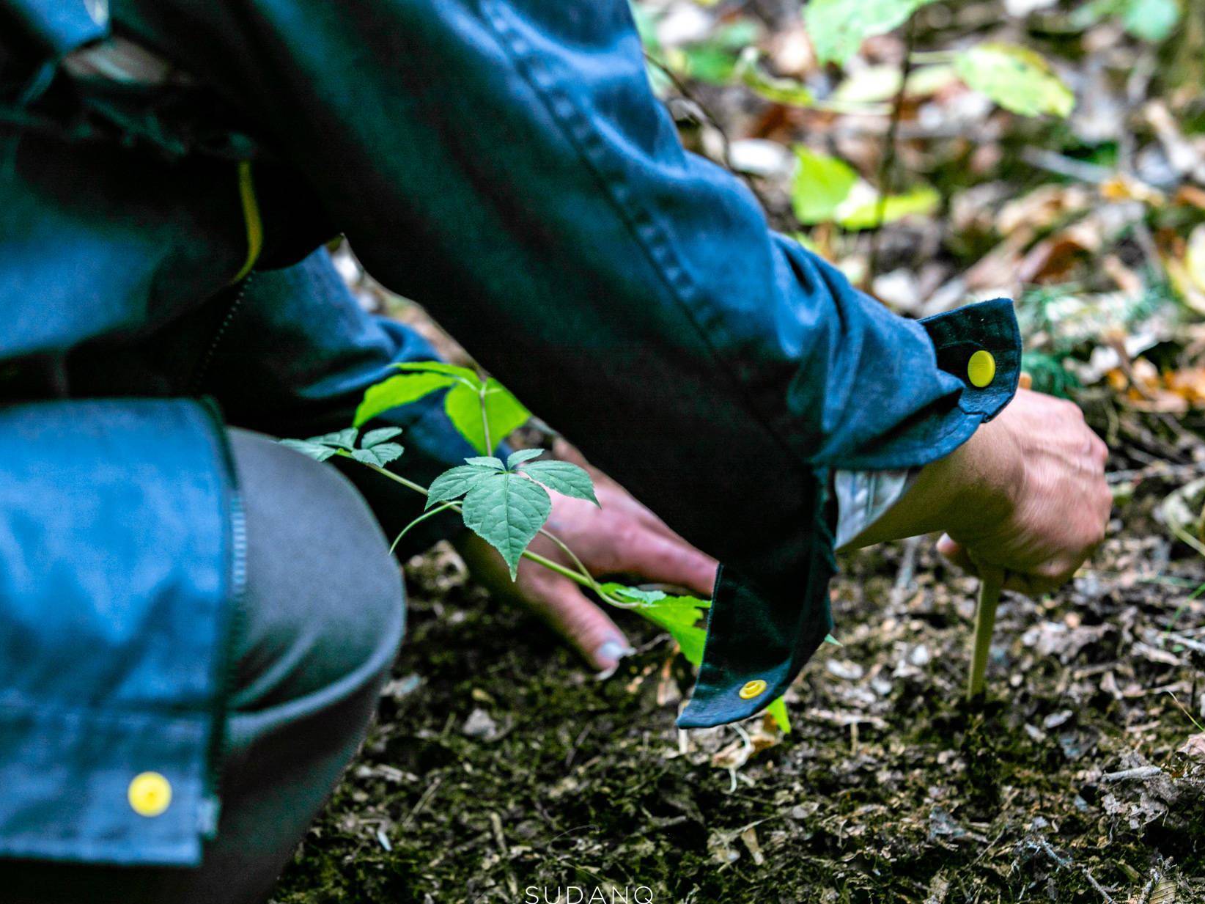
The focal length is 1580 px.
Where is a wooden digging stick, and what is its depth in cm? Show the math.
Pixel: (988, 608)
Opposite edges: (973, 699), (1026, 373)
Size in the image = √((1026 − 973)² + (699 − 373)²) = 330 px
Real size ≈ 16.9 cm
Distance = focal length × real size / size in the image = 1580 × 16.9 / 330 = 80.9 cm
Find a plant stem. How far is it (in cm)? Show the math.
Pixel: (526, 555)
Opposite edges: (336, 452), (629, 605)
Size in the image = √((629 − 336)² + (605 − 452)²) = 331 px
Real size ≈ 15.8 cm
Distance = focal length × real size / size in the image = 1580 × 15.8 / 331 = 75.4 cm
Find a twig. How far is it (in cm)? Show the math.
Pixel: (888, 153)
Opposite edges: (868, 285), (912, 15)
Size in the image = √((912 − 868)² + (285 − 15)²) = 274 px
Real size ≈ 19.5 cm
Distance = focal length × real size / size in the image = 1580 × 19.5 / 274 = 112.4 cm
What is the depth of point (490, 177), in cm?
57.3
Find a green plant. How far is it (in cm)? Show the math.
Pixel: (500, 489)
Opposite edges: (368, 388), (786, 713)
Size in the image = √((786 − 368)² + (713 − 388)²) = 529 px
Real size ≈ 24.5 cm
Distance = focal length × real size / size in the image = 1580 × 24.5 / 529 = 73.2 cm
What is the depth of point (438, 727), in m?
0.886
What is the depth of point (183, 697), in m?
0.549
